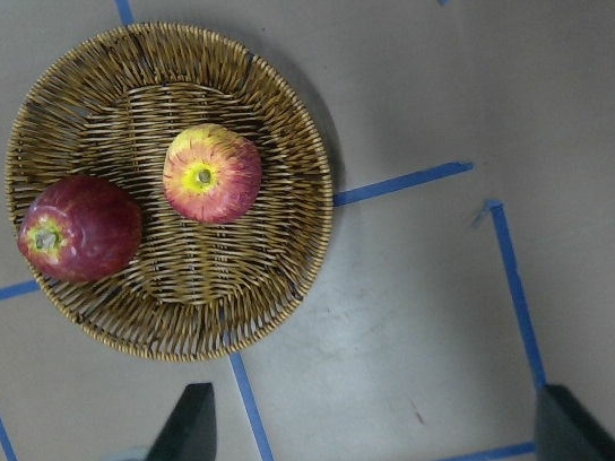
Which lies at the greater depth: point (45, 330) or point (436, 2)? point (45, 330)
Need depth of point (556, 181) from the camera. Report lengths in cm. Leave out the unit. 39.4
How far from the camera would you say point (251, 226) is? Report lengths in cm. Leave out the unit. 42.8
Please estimate how far point (432, 253) lies from point (336, 166). Report lengths in cm. Leave out the unit. 10.3
Give me the direct distance from point (251, 226) to point (556, 181). Report lengths in cm. Leave out the unit. 23.9
What's the depth to point (387, 140)? Report lengths in cm. Leave out the unit. 40.6
